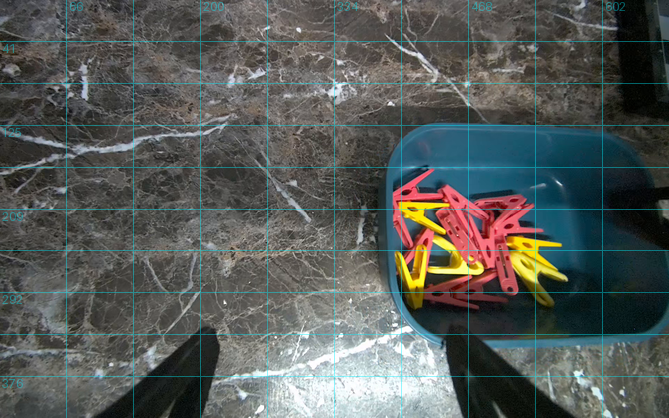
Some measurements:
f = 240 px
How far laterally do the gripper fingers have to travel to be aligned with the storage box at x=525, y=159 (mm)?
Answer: 214 right
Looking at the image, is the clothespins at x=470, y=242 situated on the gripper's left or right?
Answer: right
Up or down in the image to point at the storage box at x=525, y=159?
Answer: up
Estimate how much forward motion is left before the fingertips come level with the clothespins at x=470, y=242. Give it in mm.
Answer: 132
